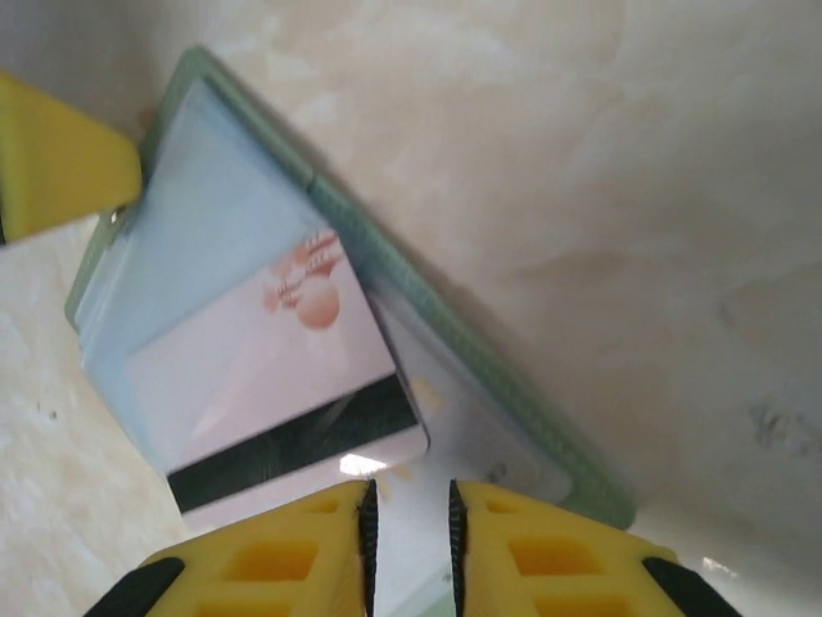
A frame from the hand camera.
Query: How would you describe where the white card at (276, 386) is, relative to the fingers, on all three gripper axes (centimeters)?
Result: 3 cm left / 0 cm up / 4 cm forward
